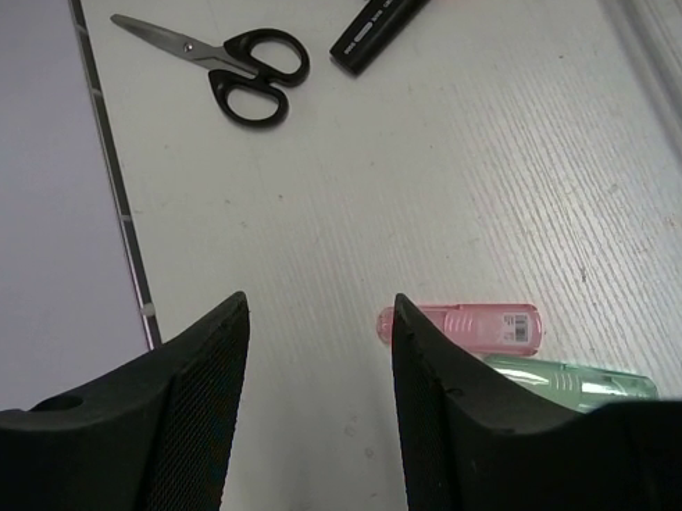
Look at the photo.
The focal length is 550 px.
Tell me how far into the scene the spot at pixel column 622, row 233 sits, measured from the camera. Round it.
=> roughly 28cm
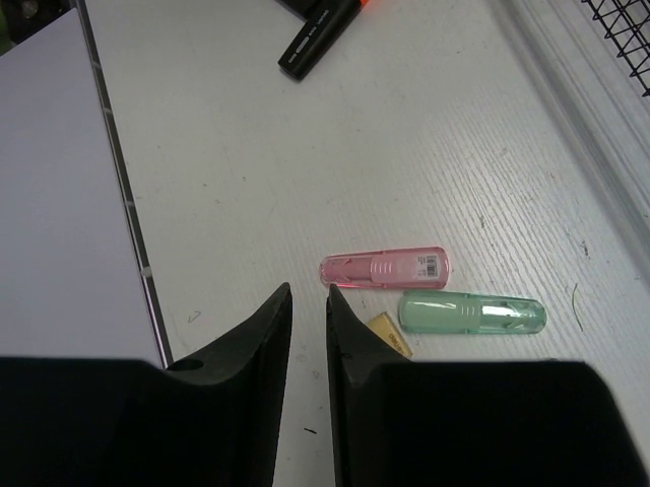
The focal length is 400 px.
Tell me how far into the scene the spot at pixel column 376, row 92 sits, measured from the camera. Round it.
=> roughly 29cm
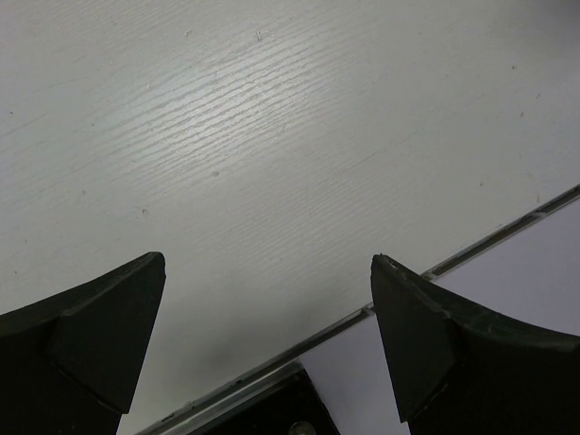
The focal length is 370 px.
Tell me how far into the scene the spot at pixel column 453, row 11 sits, measured from the camera. Round it.
=> roughly 27cm
